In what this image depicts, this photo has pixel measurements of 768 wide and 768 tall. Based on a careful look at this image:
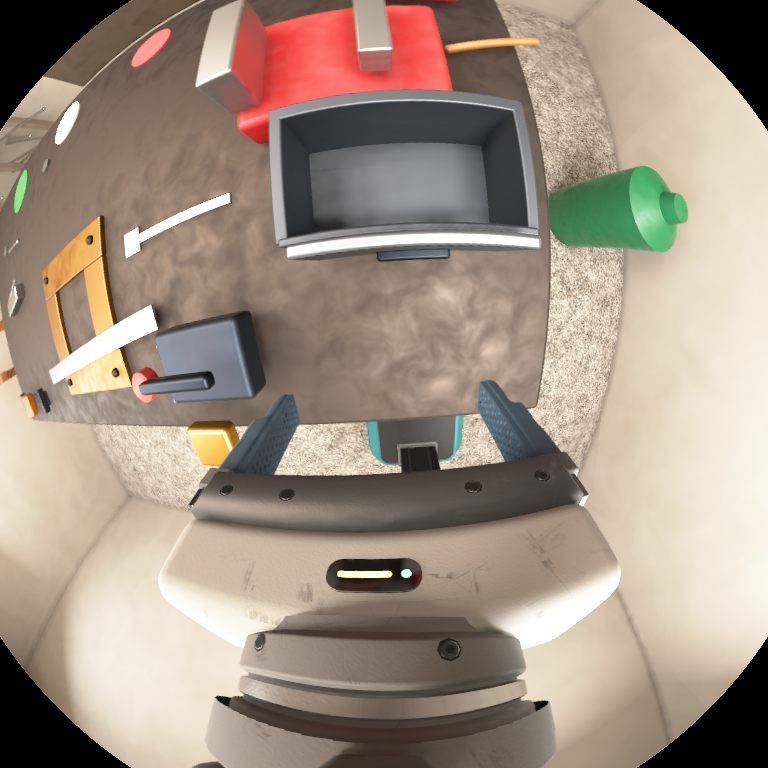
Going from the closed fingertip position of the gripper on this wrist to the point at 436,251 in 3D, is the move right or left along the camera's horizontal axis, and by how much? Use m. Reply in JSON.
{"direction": "right", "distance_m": 0.055}

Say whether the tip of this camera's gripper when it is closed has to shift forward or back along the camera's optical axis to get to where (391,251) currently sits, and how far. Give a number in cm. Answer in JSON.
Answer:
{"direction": "forward", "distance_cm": 10.7}

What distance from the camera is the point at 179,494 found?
1880 millimetres

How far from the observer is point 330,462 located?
5.332ft

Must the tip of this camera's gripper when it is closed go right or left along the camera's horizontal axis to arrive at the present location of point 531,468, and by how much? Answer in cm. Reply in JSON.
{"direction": "right", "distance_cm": 4.1}

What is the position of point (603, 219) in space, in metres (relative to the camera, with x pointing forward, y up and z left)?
(0.661, 0.604, -0.806)

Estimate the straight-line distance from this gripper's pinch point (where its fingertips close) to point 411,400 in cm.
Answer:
32.1

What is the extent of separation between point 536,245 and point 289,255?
22.8 cm

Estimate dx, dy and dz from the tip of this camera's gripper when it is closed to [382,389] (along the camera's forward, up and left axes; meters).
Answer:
(0.309, 0.002, 0.004)

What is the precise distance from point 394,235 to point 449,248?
0.08 metres

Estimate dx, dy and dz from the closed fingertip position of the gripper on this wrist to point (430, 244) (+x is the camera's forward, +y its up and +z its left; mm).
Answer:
(54, 132, -39)

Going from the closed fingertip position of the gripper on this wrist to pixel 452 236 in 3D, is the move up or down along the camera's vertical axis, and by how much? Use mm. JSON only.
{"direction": "up", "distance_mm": 139}

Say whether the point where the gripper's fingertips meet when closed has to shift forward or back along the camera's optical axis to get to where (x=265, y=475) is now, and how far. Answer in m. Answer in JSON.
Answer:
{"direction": "back", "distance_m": 0.087}

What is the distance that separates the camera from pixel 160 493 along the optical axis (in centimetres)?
191.2

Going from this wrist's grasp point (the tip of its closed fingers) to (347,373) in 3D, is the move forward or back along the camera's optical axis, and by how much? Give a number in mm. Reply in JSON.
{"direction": "forward", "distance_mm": 298}

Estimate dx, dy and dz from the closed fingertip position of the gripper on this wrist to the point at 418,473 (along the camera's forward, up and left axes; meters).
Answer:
(-0.089, -0.014, -0.008)

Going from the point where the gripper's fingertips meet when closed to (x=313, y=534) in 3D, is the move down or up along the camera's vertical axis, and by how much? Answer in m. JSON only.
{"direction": "down", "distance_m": 0.024}

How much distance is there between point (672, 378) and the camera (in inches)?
32.70

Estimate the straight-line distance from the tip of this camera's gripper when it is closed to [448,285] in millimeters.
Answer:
301

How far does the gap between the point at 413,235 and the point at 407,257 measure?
6.1 centimetres
